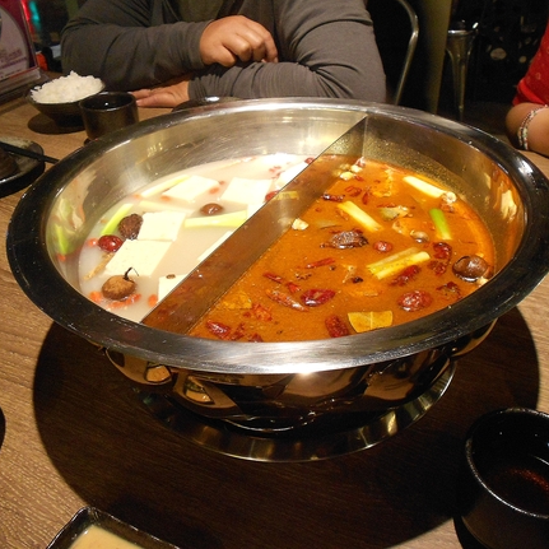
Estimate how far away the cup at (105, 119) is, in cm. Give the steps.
Endpoints: (82, 121), (136, 101)
Real size ~ 8.5 cm
Size in pixels = sqrt((136 - 82)**2 + (121 - 101)**2) = 58 px
Focal length ~ 570 px
Distance = focal length * real size / size in pixels = 570 * 8.5 / 58 = 83.5 cm
